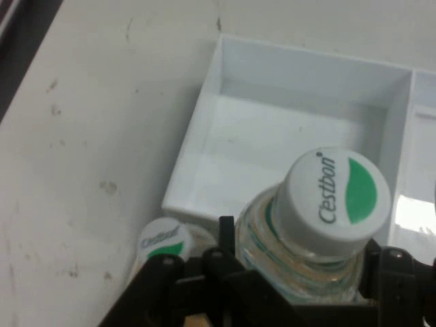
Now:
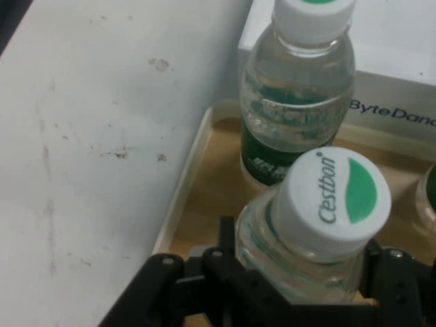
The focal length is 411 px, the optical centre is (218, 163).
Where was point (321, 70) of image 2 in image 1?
hidden
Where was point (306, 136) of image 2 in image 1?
hidden
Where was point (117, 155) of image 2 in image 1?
[70, 274]
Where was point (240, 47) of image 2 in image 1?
[163, 204]
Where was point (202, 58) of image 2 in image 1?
[145, 181]
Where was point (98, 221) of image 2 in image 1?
out of view
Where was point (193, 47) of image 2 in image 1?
[137, 170]
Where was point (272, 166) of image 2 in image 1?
hidden
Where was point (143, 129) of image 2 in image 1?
[93, 248]
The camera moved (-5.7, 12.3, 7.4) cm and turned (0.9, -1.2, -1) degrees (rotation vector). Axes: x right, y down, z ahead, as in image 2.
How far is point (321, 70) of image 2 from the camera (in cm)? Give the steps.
Match in image 1: hidden, so can't triangulate
Estimated depth ≈ 19.2 cm
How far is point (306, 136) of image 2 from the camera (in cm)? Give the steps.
Match in image 1: hidden, so can't triangulate
Estimated depth ≈ 23.4 cm
